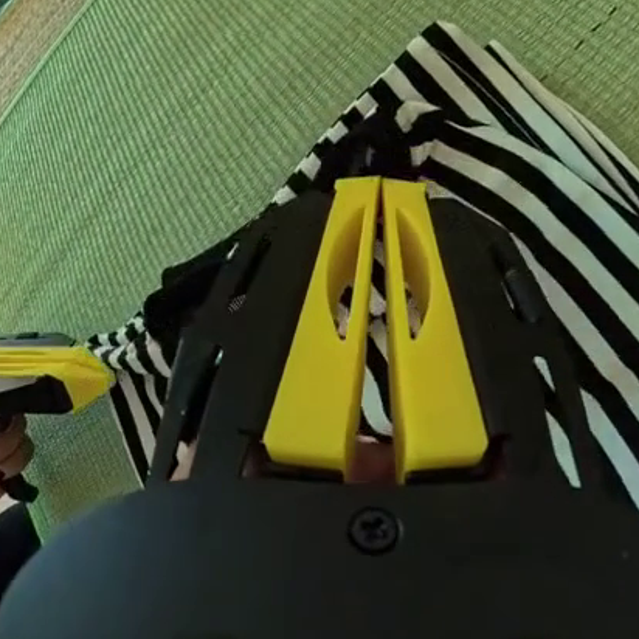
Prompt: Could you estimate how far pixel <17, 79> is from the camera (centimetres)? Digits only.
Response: 42.4

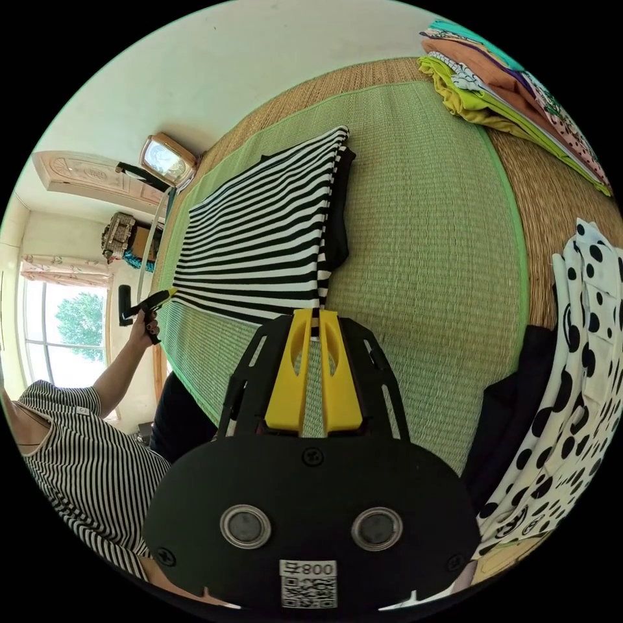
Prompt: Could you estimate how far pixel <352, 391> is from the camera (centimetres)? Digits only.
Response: 7.0

